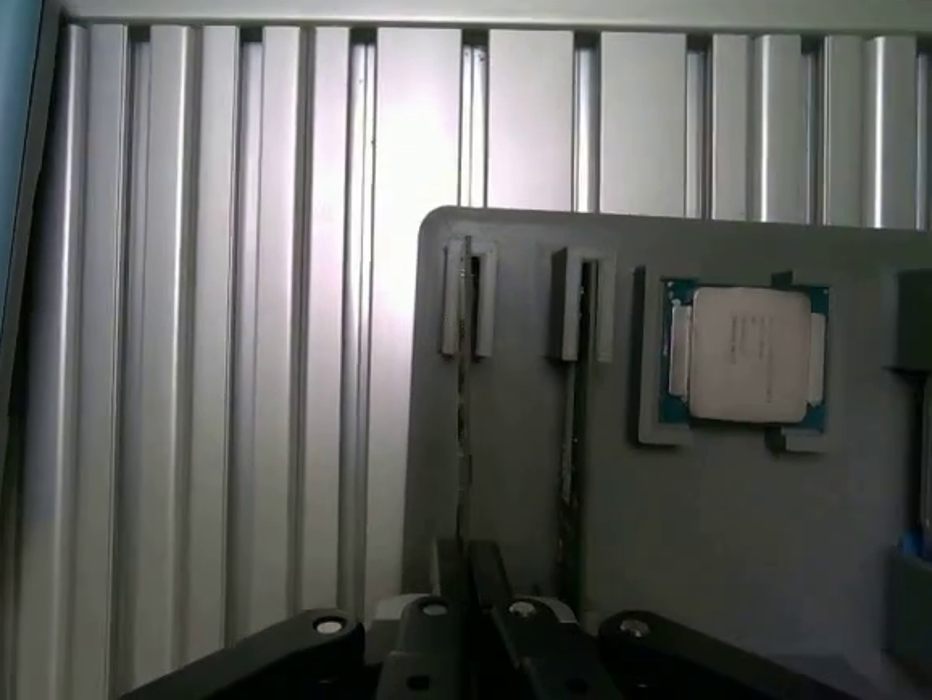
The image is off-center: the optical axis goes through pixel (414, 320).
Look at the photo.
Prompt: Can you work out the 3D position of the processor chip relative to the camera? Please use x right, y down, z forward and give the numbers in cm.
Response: (10.4, 0.9, 20.0)

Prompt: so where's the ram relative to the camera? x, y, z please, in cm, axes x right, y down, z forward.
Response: (1.6, 2.4, 21.1)

